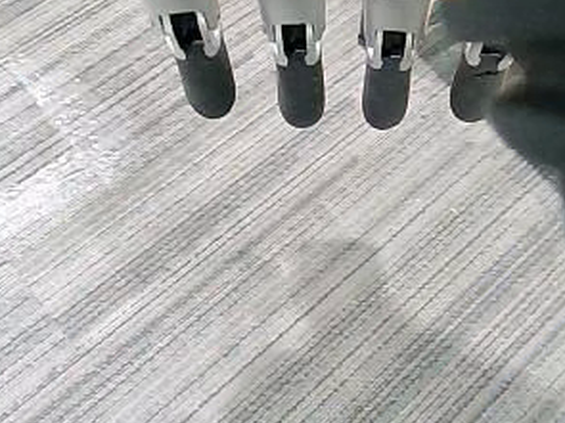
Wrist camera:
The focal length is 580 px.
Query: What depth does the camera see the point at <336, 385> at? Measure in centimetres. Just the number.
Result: 54.5
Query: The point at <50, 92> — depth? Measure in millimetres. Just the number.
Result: 678
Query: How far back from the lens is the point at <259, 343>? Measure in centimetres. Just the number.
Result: 56.3
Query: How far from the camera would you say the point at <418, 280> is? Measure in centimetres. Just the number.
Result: 56.9
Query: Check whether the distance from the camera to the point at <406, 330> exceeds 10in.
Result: yes
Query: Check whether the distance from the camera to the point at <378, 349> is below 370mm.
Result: no
